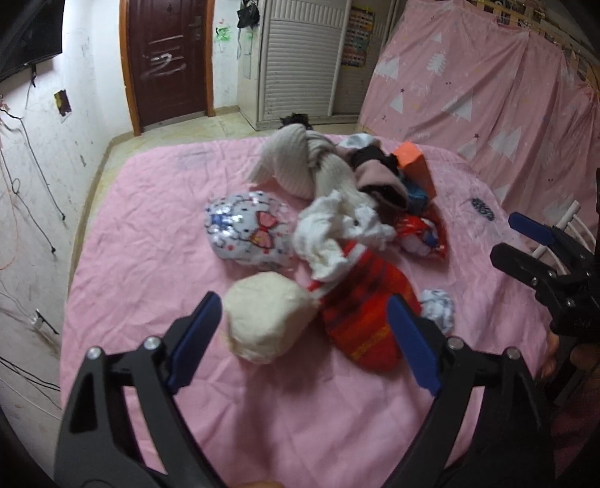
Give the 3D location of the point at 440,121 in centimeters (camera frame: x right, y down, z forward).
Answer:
(84.7, -71.0, 110.8)

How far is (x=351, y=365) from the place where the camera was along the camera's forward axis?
5.03 inches

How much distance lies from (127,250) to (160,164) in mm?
130

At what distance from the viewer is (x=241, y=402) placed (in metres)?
0.105

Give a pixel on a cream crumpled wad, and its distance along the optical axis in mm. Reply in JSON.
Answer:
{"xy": [268, 317], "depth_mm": 107}

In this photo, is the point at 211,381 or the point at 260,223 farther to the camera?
the point at 260,223

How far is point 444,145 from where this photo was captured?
1.142 metres

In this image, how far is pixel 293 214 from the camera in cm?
20.9

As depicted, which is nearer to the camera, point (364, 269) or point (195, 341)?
point (195, 341)

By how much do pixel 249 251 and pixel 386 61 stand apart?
1784 millimetres

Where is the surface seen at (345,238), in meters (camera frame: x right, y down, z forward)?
(0.030, 0.001, 0.164)

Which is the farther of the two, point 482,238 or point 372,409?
point 482,238

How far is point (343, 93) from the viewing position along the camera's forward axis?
6.569 ft

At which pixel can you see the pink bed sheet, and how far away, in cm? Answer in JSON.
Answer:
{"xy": [150, 233], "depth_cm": 17.2}

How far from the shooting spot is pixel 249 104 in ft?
5.964

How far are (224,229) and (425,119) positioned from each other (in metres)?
1.524

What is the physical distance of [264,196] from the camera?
0.178 meters

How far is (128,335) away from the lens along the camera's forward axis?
0.115 meters

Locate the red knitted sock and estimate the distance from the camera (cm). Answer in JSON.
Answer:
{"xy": [366, 308], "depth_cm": 13.6}

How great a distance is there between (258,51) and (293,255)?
1.875m
